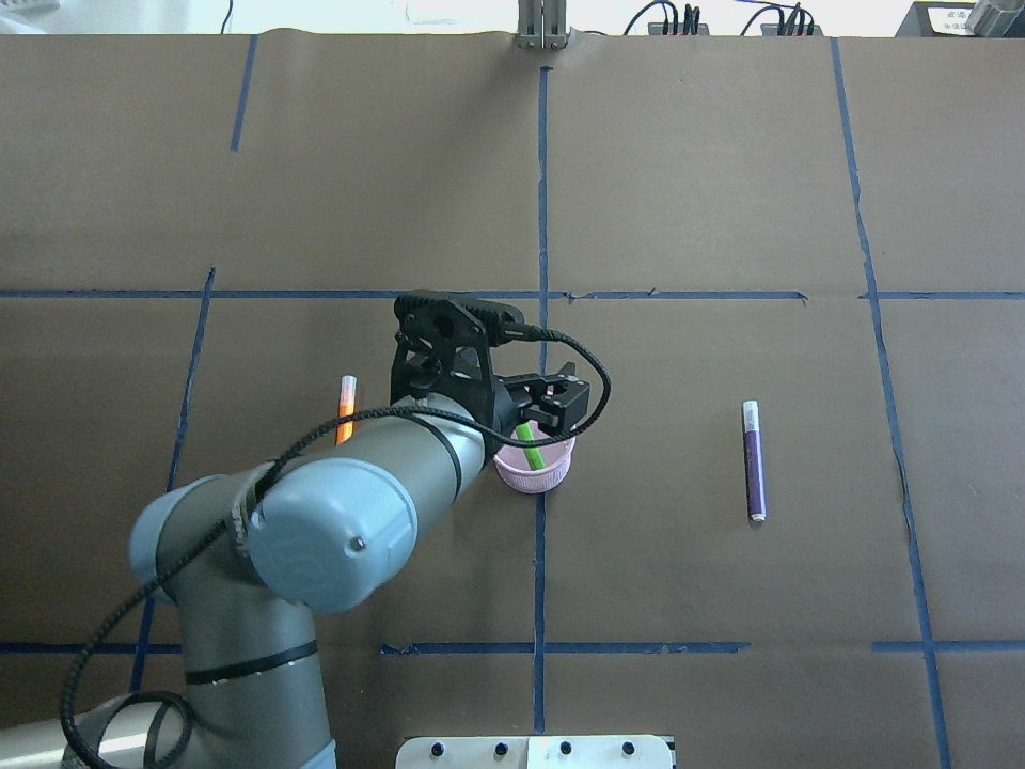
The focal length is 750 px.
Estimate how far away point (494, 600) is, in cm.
76.9
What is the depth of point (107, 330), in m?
0.874
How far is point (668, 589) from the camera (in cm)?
77.8
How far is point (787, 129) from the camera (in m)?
0.984
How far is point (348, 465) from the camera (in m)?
0.397
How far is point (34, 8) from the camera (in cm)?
118.3
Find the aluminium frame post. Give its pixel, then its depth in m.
(541, 24), 0.992 m
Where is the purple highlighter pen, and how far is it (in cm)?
(751, 414), 84.2 cm
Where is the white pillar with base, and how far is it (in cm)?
(415, 751), 71.0 cm
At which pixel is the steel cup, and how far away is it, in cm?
(988, 18), 107.0 cm
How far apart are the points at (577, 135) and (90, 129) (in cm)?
63.7
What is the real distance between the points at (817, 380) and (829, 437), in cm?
6.8
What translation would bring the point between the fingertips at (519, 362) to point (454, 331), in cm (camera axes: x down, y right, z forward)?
-1.5, -3.3, -18.1
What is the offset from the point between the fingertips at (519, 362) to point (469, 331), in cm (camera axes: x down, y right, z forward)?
-1.5, -2.2, -18.6
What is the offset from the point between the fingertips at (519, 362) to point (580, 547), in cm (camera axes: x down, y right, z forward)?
19.2, 5.8, 12.1
